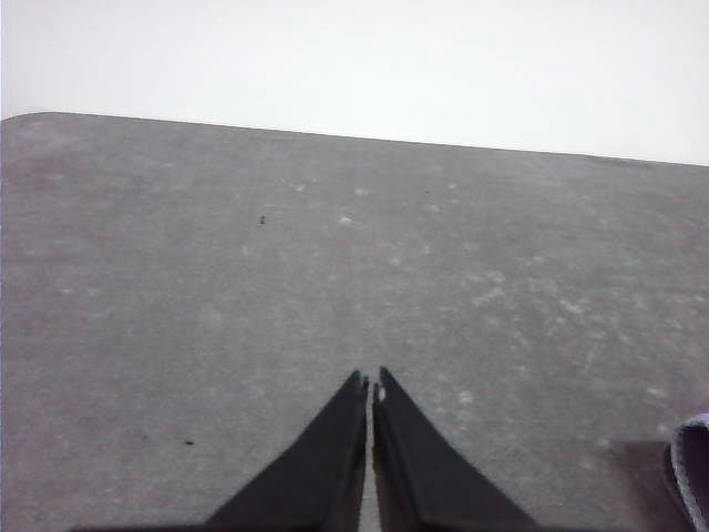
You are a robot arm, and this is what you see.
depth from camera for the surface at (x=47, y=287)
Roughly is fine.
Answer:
approx. 35 cm
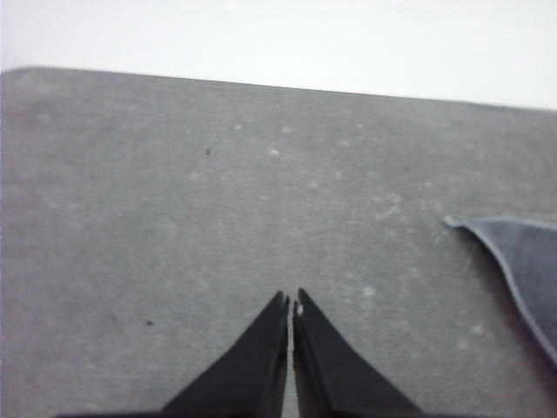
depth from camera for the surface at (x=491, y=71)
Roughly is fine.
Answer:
approx. 69 cm
